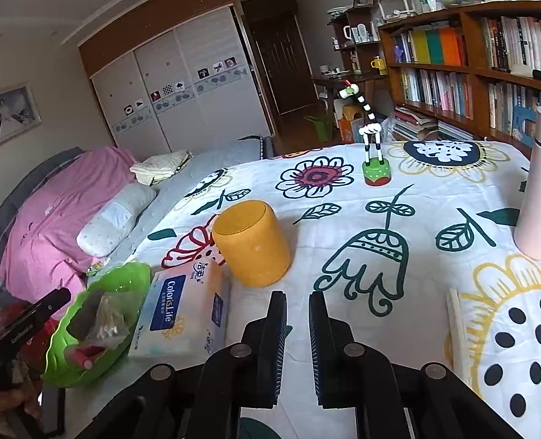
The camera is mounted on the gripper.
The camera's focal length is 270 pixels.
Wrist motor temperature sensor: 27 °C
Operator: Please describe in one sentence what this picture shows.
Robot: The picture shows a black gripper above a table with a floral-patterned cloth holding several household objects, with a sofa and bookshelves in the background.
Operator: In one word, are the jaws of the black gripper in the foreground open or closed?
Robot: Open
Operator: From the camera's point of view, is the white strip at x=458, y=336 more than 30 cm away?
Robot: no
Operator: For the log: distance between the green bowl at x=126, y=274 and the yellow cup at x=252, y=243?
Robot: It comes to 24.4 cm.
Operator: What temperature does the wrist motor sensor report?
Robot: The wrist motor sensor reports a temperature of 27 °C.
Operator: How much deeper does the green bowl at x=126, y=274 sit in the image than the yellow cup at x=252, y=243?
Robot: About 10.8 cm.
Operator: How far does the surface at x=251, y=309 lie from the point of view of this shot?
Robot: Looks like 27.5 cm.
